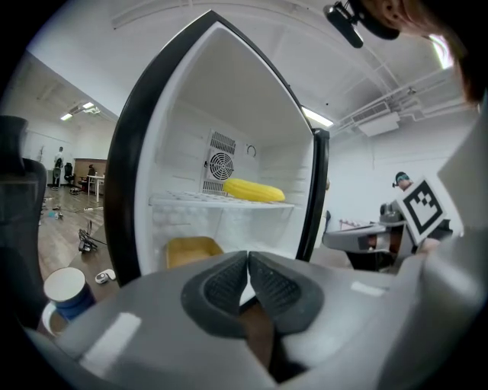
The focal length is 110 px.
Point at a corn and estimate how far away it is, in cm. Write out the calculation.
Location: (253, 191)
Opposite edges: (223, 185), (284, 198)
Size in the image = sqrt((284 - 223)^2 + (198 - 185)^2) = 62 px
True size ≈ 15.7 cm
Depth = focal length * true size / size in the image = 110 * 15.7 / 62 = 27.9 cm
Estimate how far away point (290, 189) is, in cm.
36.3
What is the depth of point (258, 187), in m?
0.272
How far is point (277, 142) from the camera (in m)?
0.395
